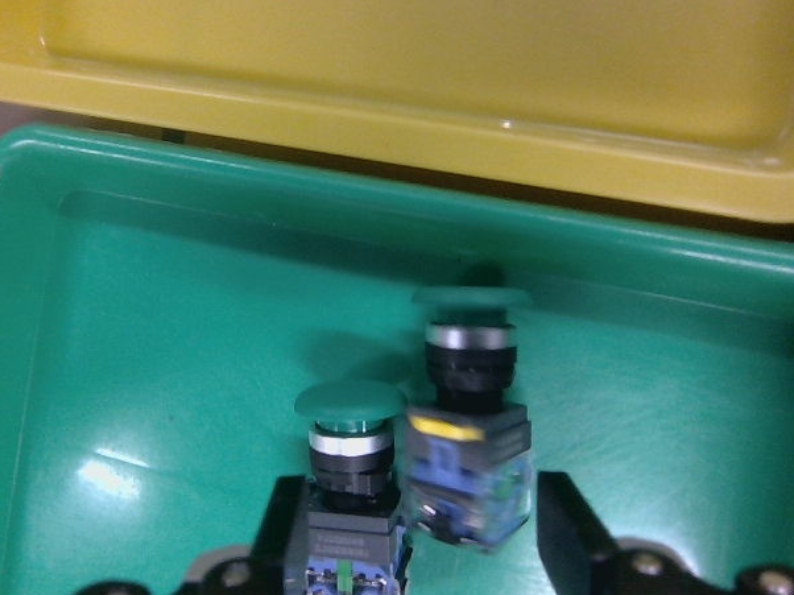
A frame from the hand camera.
**Question:** If the camera panned left, would the green tray located at 148,363's distance from the centre of the view grow? Return JSON.
**Answer:** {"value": "no"}

**Question:** Assuming grippers parked at each side edge of the image and the closer one picks things up, will the left gripper pick up the green tray located at 148,363? Return JSON.
**Answer:** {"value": "yes"}

